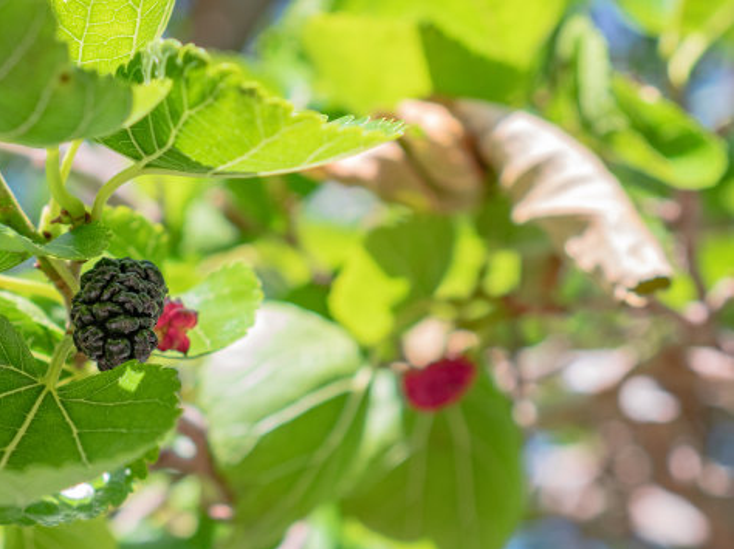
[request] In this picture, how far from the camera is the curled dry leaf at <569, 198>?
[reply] 272 millimetres
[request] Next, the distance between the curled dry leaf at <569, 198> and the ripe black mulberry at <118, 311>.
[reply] 112 millimetres
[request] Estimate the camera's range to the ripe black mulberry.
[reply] 204 millimetres
